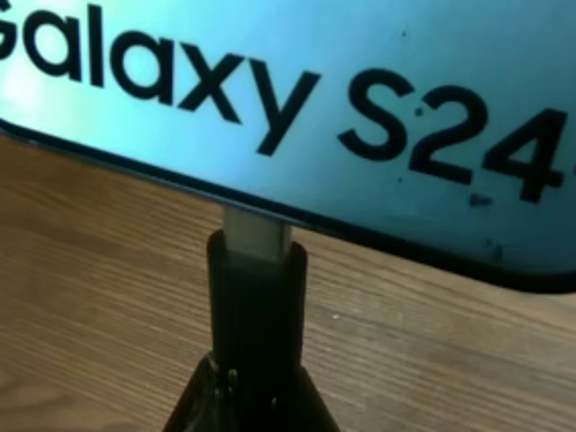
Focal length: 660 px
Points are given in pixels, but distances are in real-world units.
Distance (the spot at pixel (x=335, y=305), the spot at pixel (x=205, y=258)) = 3.1in
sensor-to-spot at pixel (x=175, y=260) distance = 14.8in
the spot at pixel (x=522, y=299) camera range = 12.9in
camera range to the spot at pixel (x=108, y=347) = 15.0in
